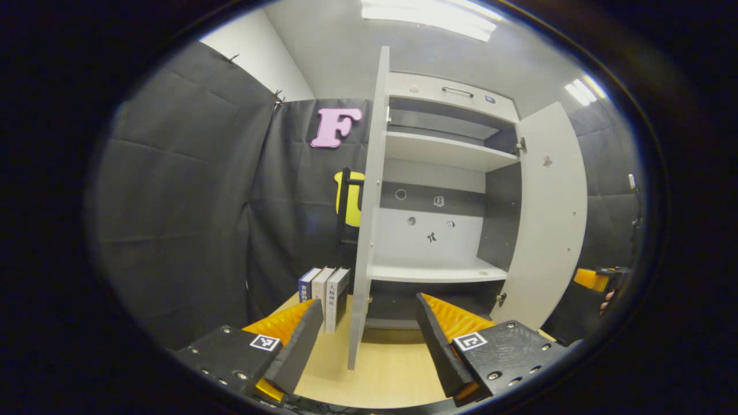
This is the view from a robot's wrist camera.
- camera proximity the point at [285, 196] vs the point at [428, 179]: point at [428, 179]
- nearer to lens (the point at [481, 87] / the point at [241, 275]): point at [481, 87]
- the point at [297, 252] distance to camera (centimeters): 75.8
- the point at [241, 275] distance from the point at [481, 87] (centimeters): 128.8
- depth of the point at [331, 192] (centimeters): 76.2
- the point at [313, 187] distance from lens (centimeters): 76.0
